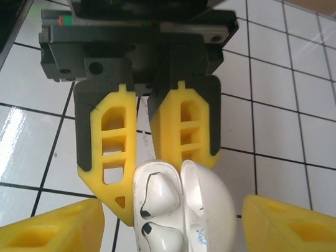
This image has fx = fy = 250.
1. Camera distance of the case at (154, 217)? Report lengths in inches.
3.9 in.
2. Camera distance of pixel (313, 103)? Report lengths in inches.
19.1 in.
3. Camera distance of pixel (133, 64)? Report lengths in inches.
5.0 in.
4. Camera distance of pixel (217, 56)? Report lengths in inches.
5.7 in.
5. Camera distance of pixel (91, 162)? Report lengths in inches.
4.1 in.
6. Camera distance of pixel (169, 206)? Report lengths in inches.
3.8 in.
